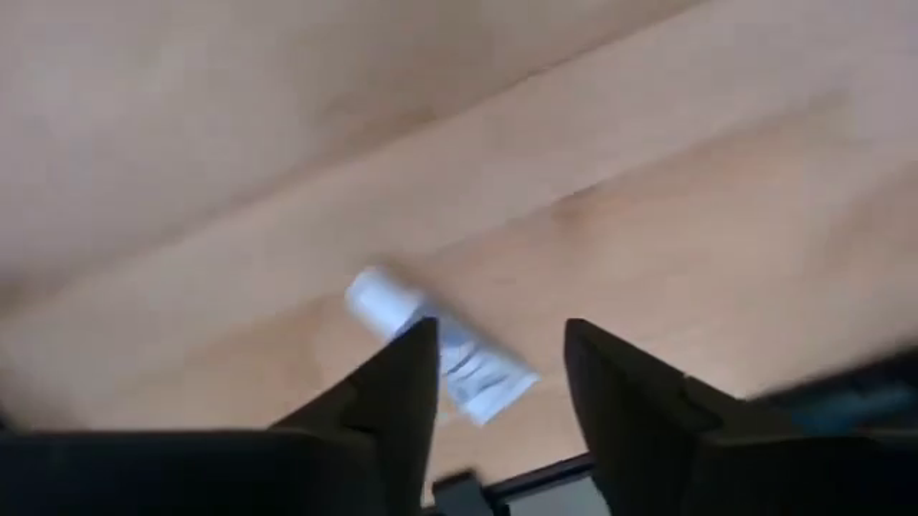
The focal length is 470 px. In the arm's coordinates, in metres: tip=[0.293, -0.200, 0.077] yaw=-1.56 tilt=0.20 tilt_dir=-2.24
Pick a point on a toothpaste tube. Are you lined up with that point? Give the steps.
Toothpaste tube: at (489, 377)
Where the gripper would land: (453, 208)
Gap right in the image ≈ 0.017 m
Gap up in the image ≈ -0.089 m
Image right, in the arm's axes = (cos(yaw), sin(yaw)) = (cos(-1.56), sin(-1.56)) = (0.011, -1.000)
Image up, in the arm's axes = (-sin(yaw), cos(yaw)) = (1.000, 0.011)
Move = gap right × image right + gap up × image up = 0.017 × (0.011, -1.000) + (-0.089) × (1.000, 0.011) = (-0.089, -0.018) m
Goal = tip + move = (0.293, -0.200) + (-0.089, -0.018) = (0.204, -0.218) m
Length of the move = √((-0.089)² + (-0.018)²) = 0.091 m
Lined up (within 0.02 m)? 0.091 ≥ 0.02, so no
